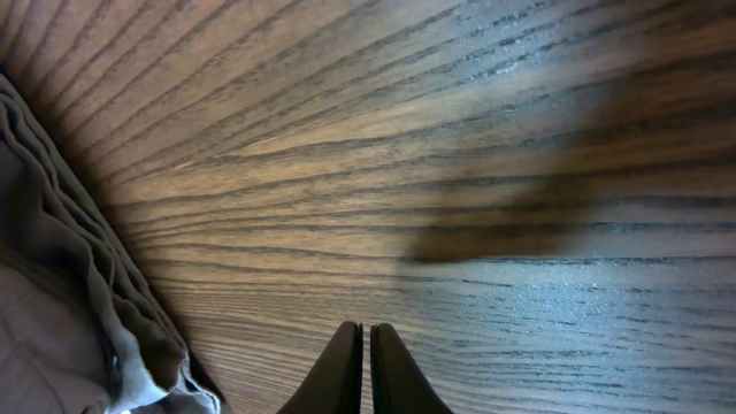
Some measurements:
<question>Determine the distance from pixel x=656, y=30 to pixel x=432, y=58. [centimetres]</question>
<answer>3.9</answer>
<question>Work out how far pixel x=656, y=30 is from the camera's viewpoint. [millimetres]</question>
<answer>63</answer>
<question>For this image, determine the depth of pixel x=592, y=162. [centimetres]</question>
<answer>7.6</answer>
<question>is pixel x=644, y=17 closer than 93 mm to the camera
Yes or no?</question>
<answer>Yes.</answer>
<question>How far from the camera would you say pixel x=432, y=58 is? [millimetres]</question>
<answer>81</answer>
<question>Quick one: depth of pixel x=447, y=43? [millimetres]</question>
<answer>78</answer>
